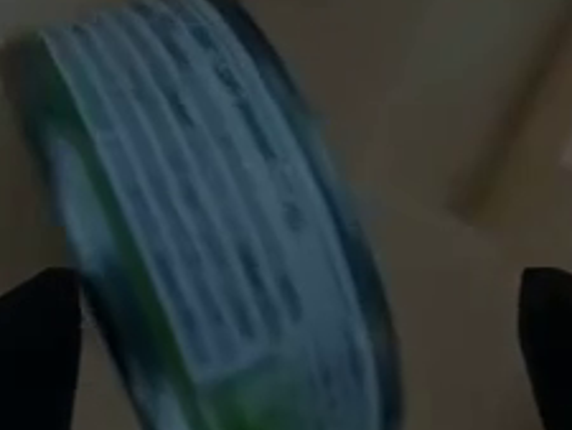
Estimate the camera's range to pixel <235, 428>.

about 9.9 centimetres

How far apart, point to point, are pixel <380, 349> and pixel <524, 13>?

about 13.4 centimetres

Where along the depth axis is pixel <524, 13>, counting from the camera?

about 21.1 centimetres

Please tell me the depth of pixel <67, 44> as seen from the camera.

about 10.3 centimetres

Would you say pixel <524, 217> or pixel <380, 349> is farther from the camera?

pixel <524, 217>

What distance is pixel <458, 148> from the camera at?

about 20.8 centimetres

